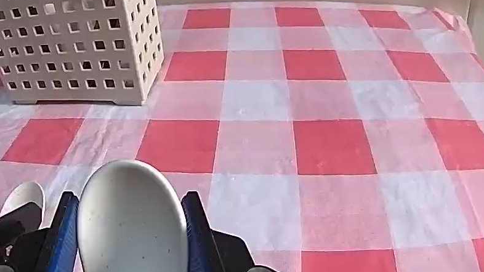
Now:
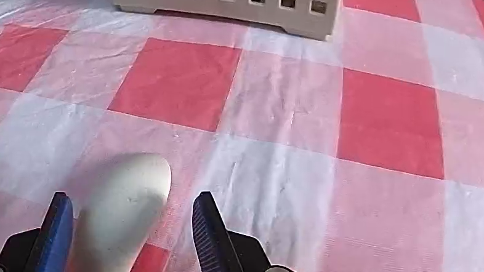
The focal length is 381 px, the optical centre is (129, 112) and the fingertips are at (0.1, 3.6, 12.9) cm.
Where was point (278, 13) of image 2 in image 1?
[106, 92]
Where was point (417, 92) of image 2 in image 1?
[204, 125]
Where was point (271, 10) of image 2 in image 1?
[101, 90]
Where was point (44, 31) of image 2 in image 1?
out of view
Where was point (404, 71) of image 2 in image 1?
[198, 115]
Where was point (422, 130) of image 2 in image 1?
[202, 147]
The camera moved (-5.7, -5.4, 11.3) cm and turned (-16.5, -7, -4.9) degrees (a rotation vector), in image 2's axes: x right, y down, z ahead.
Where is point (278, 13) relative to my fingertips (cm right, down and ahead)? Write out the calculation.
Match in image 1: (106, 92)
Lens distortion: too large to triangulate
Depth by eye: about 19.3 cm
Right of the camera: about 8.1 cm
Down from the camera: about -5.4 cm
From the fingertips = (right, down, depth) - fingertips = (8.1, -5.4, 19.3) - (0.1, 3.6, 12.9) = (8.0, -9.0, 6.4) cm
Is that point where the fingertips would close? no
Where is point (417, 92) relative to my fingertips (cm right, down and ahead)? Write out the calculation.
Match in image 1: (204, 125)
Lens distortion: too large to triangulate
Depth by eye: about 15.7 cm
Right of the camera: about 15.0 cm
Down from the camera: about -1.0 cm
From the fingertips = (right, down, depth) - fingertips = (15.0, -1.0, 15.7) - (0.1, 3.6, 12.9) = (14.9, -4.6, 2.8) cm
Is that point where the fingertips would close? no
